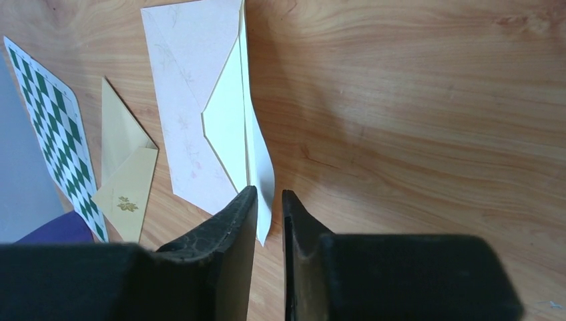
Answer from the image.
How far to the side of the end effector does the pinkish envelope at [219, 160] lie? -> Left: 40 millimetres
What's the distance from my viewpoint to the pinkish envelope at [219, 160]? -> 214 millimetres
